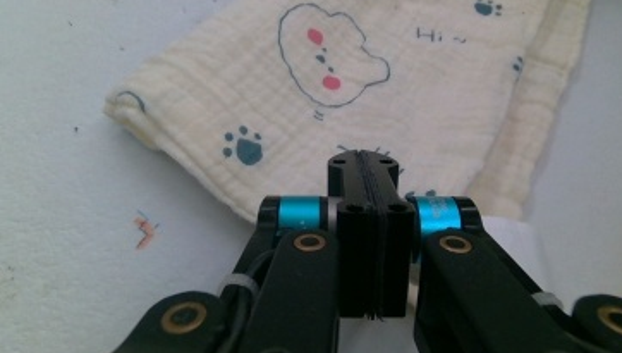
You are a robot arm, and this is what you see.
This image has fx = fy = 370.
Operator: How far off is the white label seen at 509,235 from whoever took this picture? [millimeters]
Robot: 131 mm.
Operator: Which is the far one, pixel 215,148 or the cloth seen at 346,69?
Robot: The cloth seen at 346,69.
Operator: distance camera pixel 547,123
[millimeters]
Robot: 164 mm.
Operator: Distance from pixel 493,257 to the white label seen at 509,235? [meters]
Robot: 0.075 m.
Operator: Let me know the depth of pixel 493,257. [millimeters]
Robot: 66 mm.
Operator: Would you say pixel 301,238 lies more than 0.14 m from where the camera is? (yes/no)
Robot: No.
